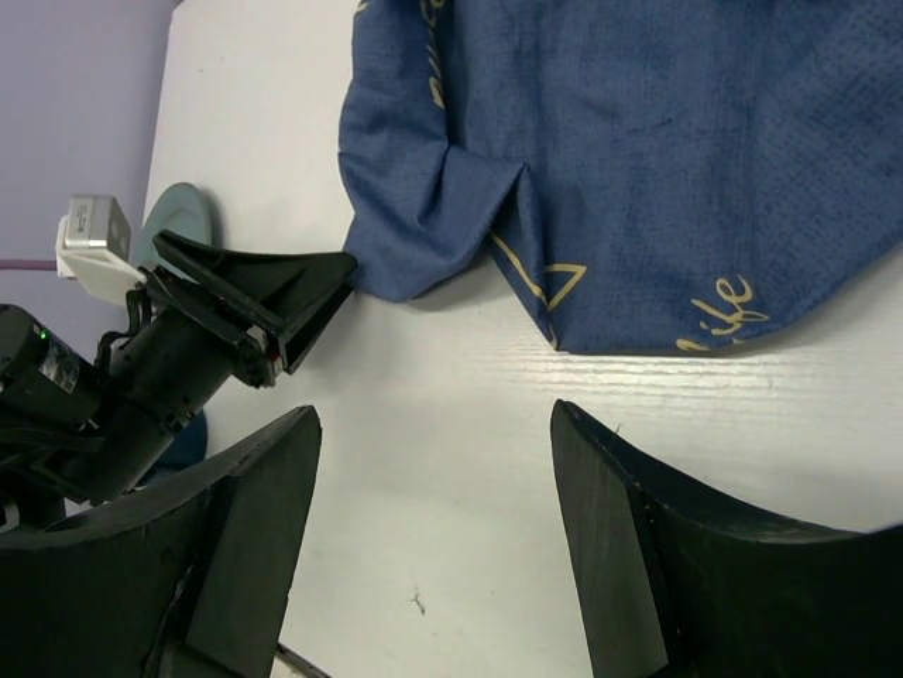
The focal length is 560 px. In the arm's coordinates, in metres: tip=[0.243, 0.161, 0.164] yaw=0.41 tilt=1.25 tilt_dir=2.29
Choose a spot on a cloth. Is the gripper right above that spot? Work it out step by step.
Cloth: pixel (675, 173)
Spot straight below the gripper: (654, 442)
Error right in the image ≈ 0.026 m
Error up in the image ≈ 0.120 m
Image right, in the arm's axes = (cos(yaw), sin(yaw)) = (cos(0.41), sin(0.41)) = (0.917, 0.399)
Image up, in the arm's axes = (-sin(yaw), cos(yaw)) = (-0.399, 0.917)
Move = error right × image right + error up × image up = 0.026 × (0.917, 0.399) + 0.120 × (-0.399, 0.917) = (-0.024, 0.120) m
New position = tip + move = (0.243, 0.161) + (-0.024, 0.120) = (0.219, 0.281) m
Length of the move = √((-0.024)² + 0.120²) = 0.122 m
Lined up (within 0.02 m)? 0.122 ≥ 0.02, so no
